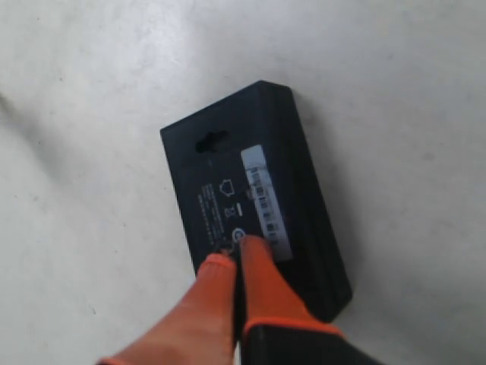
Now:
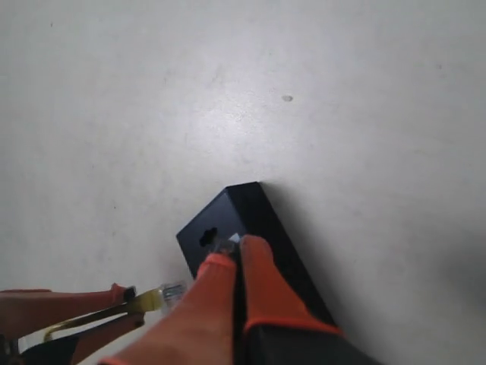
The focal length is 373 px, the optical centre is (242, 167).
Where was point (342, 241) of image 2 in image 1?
[387, 185]
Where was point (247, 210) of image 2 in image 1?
[277, 119]
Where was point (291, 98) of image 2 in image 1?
out of view
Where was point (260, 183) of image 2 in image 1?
[293, 92]
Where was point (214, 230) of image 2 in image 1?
[223, 133]
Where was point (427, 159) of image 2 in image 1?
out of view
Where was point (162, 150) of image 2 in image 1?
[151, 18]
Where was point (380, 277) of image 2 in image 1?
[425, 237]
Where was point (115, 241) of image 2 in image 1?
[55, 122]
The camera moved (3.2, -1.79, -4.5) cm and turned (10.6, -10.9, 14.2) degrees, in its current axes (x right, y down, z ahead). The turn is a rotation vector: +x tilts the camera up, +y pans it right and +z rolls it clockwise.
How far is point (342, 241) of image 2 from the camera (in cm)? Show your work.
In image 1: (387, 185)
Lens distortion: small
Without the rotation = (387, 185) rotated by (-10.6, 10.9, -14.2) degrees = (489, 210)
Parallax in x = 489 - 342 = 147 px
Pixels from centre = 489 - 242 = 247 px
Depth = (focal length * move right - pixels from centre * move ahead) / parallax = (373 * 3.2 - 247 * (-4.5)) / 147 = (1193.6 - (-1111.5)) / 147 = 2305.1 / 147 = 15.7 cm
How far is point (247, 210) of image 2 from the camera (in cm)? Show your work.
In image 1: (277, 119)
Lens distortion: small
Without the rotation = (277, 119) rotated by (-10.6, 10.9, -14.2) degrees = (345, 171)
Parallax in x = 345 - 247 = 98 px
Pixels from centre = 345 - 242 = 103 px
Depth = (focal length * move right - pixels from centre * move ahead) / parallax = (373 * 3.2 - 103 * (-4.5)) / 98 = (1193.6 - (-463.5)) / 98 = 1657.1 / 98 = 16.9 cm
